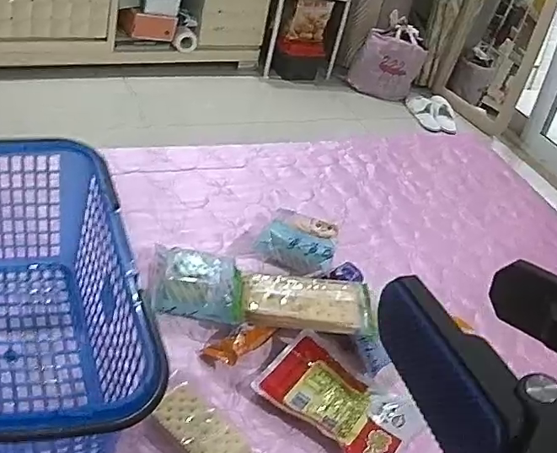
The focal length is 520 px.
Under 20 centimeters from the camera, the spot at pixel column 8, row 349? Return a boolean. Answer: false
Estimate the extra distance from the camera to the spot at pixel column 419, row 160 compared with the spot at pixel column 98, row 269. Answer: approx. 39.8 centimeters
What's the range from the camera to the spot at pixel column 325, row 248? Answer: approx. 49.4 centimeters
